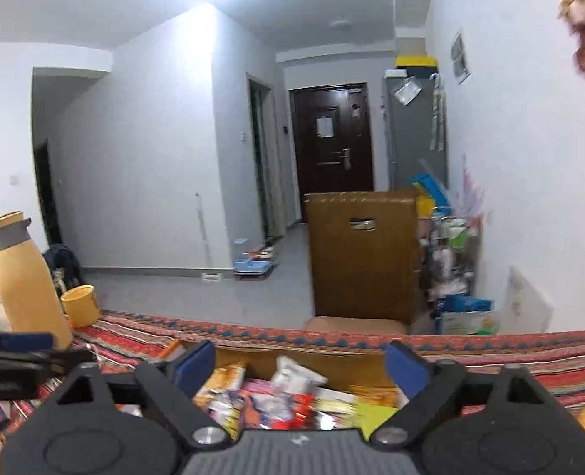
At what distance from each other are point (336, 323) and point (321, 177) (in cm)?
378.0

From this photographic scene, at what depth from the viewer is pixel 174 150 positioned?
8.752 ft

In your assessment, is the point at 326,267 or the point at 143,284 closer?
the point at 326,267

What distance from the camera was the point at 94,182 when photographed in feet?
10.015

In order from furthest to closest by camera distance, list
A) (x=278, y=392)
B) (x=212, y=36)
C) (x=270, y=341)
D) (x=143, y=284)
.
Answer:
1. (x=143, y=284)
2. (x=212, y=36)
3. (x=270, y=341)
4. (x=278, y=392)

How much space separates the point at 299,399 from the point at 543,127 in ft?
3.631

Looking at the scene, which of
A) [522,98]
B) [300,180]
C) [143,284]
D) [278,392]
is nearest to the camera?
[278,392]

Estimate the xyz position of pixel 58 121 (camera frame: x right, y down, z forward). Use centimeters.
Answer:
(-306.3, -162.7, 299.6)

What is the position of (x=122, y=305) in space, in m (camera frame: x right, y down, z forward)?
(-1.532, 0.573, 2.434)

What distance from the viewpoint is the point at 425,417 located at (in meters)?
0.056

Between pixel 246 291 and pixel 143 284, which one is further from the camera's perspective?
pixel 143 284

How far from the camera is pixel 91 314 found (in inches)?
24.03

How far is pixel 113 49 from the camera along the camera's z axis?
101.23 inches

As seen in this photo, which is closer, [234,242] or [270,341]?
[270,341]

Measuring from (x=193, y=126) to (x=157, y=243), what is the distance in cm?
124.4

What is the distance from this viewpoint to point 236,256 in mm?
2919

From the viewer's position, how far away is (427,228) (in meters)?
2.139

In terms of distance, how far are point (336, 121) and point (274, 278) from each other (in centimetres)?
274.0

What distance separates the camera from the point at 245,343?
1.653 ft

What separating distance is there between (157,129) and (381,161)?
3.059 meters

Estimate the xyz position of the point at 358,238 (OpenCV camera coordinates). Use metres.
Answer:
(0.220, 0.002, 1.026)

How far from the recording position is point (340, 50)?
12.415 feet

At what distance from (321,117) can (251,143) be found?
5.156ft
